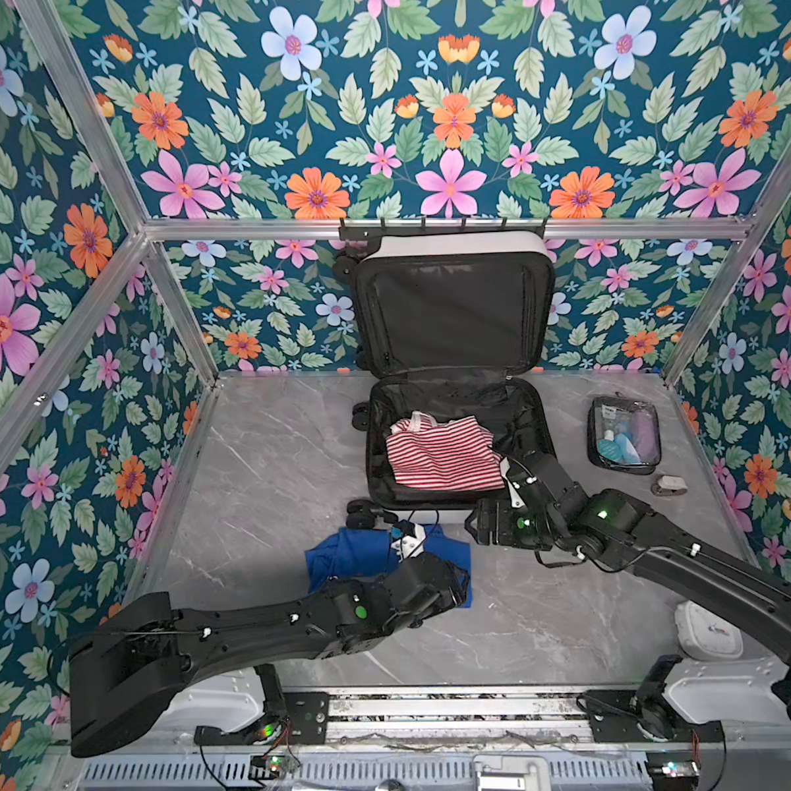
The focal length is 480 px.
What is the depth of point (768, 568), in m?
0.939
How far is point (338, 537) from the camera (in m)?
0.915
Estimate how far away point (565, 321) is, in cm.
114.4
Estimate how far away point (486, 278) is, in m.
0.885
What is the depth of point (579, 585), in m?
0.891
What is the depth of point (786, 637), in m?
0.426
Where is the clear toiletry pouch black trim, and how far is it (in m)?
(623, 433), 1.095 m
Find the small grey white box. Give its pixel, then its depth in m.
(667, 485), 0.976 m
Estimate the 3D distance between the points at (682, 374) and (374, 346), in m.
0.791
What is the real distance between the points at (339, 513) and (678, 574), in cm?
64.4
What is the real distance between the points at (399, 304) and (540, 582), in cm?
58.6
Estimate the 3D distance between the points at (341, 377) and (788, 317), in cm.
93.6
